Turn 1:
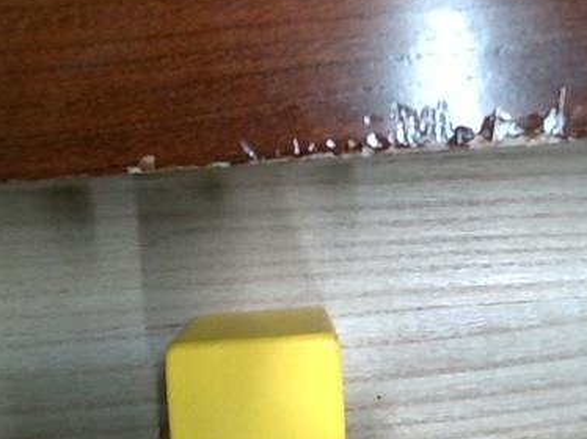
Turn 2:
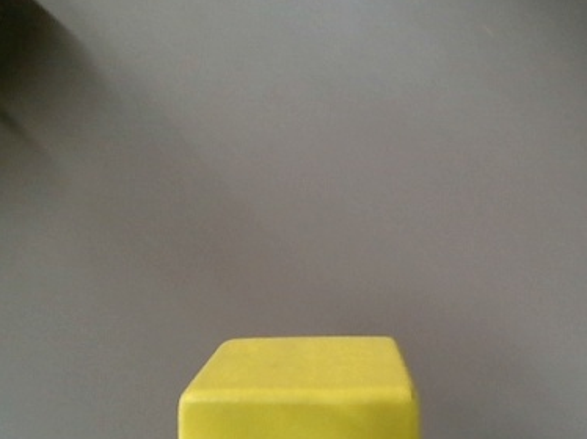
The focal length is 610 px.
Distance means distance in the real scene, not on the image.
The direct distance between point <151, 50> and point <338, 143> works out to 174 mm.
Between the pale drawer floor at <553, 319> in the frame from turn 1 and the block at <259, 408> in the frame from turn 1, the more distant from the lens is the pale drawer floor.
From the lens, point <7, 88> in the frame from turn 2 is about 557 mm away.
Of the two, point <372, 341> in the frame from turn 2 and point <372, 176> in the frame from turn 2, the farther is point <372, 176> in the frame from turn 2.
